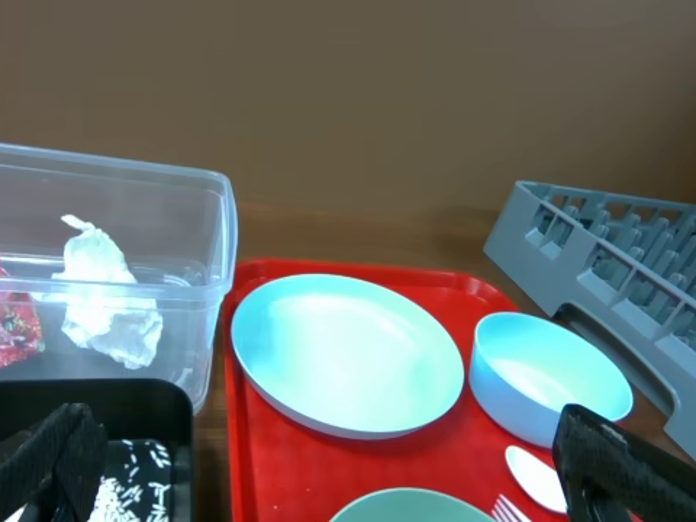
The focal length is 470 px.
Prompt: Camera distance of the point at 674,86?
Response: 683 mm.

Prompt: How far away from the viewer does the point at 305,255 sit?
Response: 523 mm.

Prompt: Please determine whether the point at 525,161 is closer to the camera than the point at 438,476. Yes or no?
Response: No.

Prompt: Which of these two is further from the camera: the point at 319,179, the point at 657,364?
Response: The point at 319,179.

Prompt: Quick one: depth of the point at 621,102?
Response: 675 mm.

